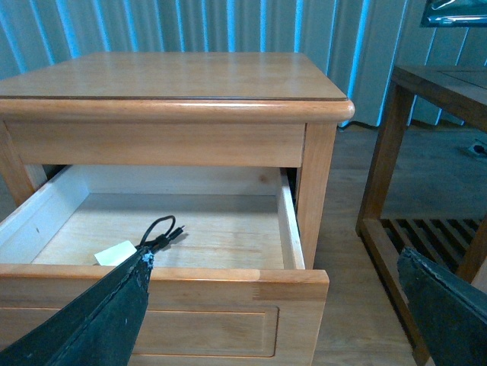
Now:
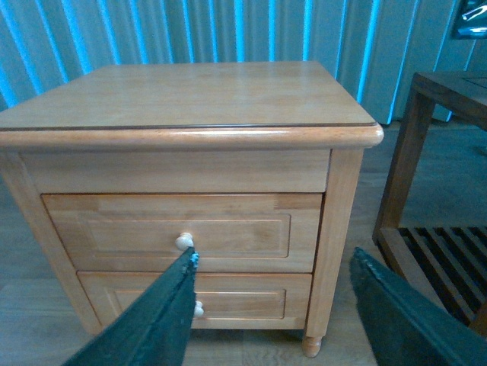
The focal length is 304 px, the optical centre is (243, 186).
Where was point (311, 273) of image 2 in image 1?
hidden
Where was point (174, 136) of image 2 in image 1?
[156, 106]
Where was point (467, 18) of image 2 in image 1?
[436, 7]
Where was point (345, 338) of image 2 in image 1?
[324, 322]
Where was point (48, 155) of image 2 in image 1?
[33, 124]
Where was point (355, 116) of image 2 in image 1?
[329, 93]
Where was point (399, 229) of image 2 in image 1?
[381, 221]
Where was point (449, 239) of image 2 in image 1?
[428, 229]
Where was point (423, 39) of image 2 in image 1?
[410, 41]
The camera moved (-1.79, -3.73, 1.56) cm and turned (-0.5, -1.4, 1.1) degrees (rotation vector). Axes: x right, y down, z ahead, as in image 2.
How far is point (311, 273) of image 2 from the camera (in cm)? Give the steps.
Same point in image 1: hidden, so can't triangulate
Depth ≈ 46.9 cm
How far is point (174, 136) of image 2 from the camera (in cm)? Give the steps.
Same point in image 1: (156, 106)
Lens distortion: small
Corrected for the turn = (156, 106) rotated by (0.5, 1.4, -1.1) degrees = (162, 105)
Disparity in y = 105 − 136 = -31 px
Pixels from centre = 105 − 186 = -81 px
Depth = (focal length × move down − pixels from centre × move ahead) ÷ disparity = (304 × (-3.73) − (-81) × 1.56) ÷ (-31) = (-1133.92 − (-126.36)) ÷ (-31) = -1007.56 ÷ (-31) = 32.5 cm
